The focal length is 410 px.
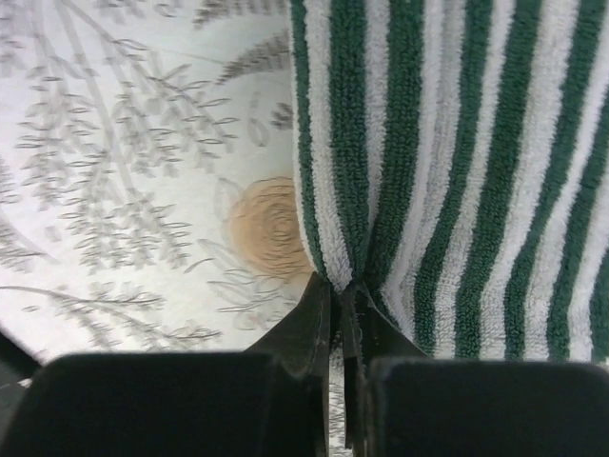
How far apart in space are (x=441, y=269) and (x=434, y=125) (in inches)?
2.07

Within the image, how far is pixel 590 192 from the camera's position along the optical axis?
0.447 ft

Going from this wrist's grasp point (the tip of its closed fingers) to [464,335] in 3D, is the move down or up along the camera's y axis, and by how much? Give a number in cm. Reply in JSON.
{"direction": "down", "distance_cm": 2.2}

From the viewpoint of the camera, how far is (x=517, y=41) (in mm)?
123

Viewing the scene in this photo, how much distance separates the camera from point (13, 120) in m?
0.145

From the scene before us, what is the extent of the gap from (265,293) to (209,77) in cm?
8.1

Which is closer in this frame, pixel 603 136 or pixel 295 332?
pixel 295 332

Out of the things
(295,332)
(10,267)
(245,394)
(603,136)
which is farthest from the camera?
(10,267)

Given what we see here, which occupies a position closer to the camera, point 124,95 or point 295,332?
point 295,332

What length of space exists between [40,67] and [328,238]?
0.354ft

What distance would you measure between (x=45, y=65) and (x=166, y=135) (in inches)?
1.66

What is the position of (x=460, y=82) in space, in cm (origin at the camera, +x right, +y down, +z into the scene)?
(5.0, -4.7, 12.8)

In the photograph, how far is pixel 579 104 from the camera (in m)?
0.127

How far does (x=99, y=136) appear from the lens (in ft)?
0.480

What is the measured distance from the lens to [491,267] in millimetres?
146

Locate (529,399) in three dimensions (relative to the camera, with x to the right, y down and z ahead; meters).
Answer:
(0.017, 0.013, 0.030)

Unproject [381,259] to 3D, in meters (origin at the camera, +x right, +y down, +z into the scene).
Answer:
(0.027, 0.011, 0.143)

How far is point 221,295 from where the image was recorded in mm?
165

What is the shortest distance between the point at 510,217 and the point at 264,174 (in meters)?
0.089

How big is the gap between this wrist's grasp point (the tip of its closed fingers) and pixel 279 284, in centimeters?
2.6

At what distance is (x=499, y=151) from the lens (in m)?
0.134

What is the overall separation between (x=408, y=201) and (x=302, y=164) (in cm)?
3.8

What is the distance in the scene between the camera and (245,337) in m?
0.170

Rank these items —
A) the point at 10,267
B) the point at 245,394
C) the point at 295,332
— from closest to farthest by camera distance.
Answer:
the point at 245,394
the point at 295,332
the point at 10,267

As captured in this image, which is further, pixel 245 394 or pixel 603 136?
pixel 603 136

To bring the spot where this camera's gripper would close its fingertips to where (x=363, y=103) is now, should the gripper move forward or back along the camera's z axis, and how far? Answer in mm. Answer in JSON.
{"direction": "back", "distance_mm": 25}

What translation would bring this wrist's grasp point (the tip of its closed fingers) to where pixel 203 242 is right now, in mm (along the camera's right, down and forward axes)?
(-50, -14, 9)
